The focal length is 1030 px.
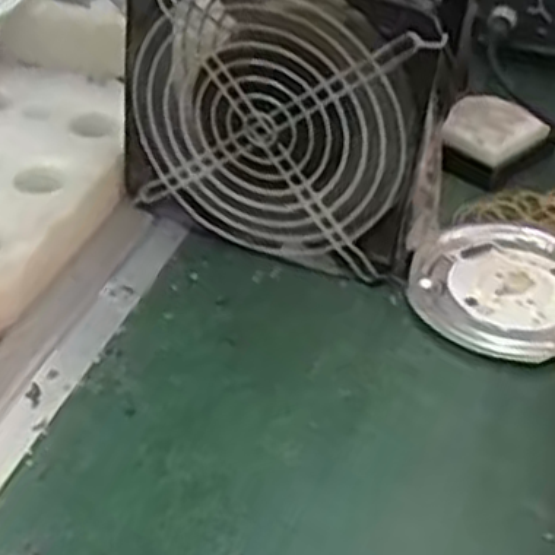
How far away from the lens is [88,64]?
60.5cm

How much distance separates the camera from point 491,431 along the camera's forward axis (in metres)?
0.445

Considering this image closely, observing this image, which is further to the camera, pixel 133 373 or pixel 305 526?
pixel 133 373

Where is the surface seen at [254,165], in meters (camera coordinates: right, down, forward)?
(-0.011, -0.054, 0.496)

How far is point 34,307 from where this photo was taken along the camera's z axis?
0.479 m

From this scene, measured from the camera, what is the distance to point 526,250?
1.771 feet

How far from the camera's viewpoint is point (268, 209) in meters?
0.510

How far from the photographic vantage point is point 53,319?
0.480m

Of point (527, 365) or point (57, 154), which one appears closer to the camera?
point (527, 365)

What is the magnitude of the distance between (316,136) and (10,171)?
164 mm

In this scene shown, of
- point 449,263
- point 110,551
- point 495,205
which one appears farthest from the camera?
point 495,205

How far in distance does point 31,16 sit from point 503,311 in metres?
0.328

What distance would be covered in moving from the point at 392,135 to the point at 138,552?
0.705 feet

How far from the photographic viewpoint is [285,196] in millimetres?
500

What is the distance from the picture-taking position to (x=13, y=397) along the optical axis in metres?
0.440

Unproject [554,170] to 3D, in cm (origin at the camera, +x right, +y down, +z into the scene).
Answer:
(16.2, -6.3, 60.4)

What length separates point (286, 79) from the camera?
1.519 feet

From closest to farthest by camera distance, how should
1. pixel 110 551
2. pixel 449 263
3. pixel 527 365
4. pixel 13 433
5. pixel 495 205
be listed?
1. pixel 110 551
2. pixel 13 433
3. pixel 527 365
4. pixel 449 263
5. pixel 495 205

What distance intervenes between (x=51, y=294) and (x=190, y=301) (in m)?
0.067

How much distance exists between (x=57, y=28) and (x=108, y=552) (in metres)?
0.343

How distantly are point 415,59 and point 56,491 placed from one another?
0.234 m

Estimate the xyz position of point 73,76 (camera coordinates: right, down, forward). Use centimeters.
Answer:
(-12.2, -12.0, 60.6)

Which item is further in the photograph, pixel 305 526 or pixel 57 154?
pixel 57 154
